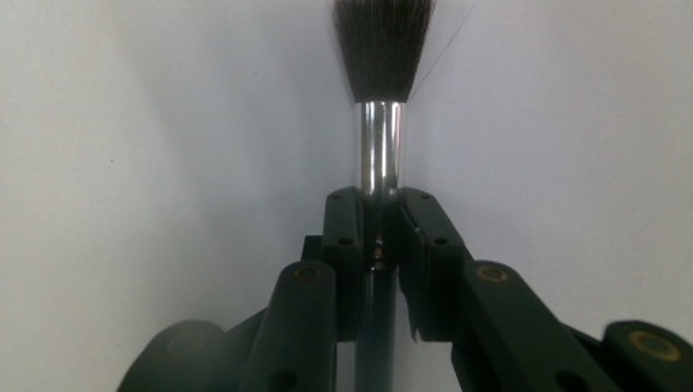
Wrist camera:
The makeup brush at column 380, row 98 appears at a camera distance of 8cm.
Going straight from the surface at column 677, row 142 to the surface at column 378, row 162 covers 9cm.
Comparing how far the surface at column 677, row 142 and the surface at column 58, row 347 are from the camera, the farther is the surface at column 58, row 347.
